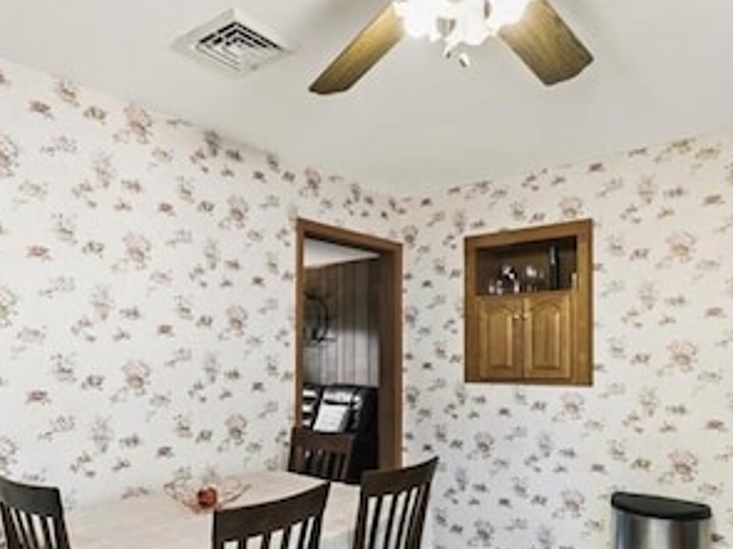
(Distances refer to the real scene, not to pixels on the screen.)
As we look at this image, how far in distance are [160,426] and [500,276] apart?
84.2 inches

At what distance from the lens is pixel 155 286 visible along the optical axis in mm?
2486

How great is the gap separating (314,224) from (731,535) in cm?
251

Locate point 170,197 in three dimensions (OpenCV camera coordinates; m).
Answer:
(-0.86, -0.31, 2.60)

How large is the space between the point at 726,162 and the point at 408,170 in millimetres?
1486

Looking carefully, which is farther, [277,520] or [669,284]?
[669,284]

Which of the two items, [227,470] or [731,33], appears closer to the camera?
[731,33]

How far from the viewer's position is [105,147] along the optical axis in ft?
7.82

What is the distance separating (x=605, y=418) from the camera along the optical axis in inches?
116

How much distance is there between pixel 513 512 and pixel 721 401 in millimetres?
1203

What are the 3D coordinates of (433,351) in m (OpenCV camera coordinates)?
(0.41, 0.51, 3.65)

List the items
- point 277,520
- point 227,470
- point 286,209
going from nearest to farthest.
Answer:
point 277,520 < point 227,470 < point 286,209

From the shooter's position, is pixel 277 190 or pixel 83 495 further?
pixel 277 190

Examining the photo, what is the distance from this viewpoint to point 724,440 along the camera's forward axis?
2.63m

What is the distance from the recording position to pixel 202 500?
201 cm

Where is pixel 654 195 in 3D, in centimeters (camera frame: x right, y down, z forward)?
(138, -35, 297)

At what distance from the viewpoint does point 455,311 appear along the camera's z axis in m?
3.60

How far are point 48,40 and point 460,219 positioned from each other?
2.34 m

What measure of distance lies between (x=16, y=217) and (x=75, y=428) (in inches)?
31.4

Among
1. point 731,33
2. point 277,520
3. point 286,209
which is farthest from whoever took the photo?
point 286,209

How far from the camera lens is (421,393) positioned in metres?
3.66

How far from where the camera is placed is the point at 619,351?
2964 millimetres

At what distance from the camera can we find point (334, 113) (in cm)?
258
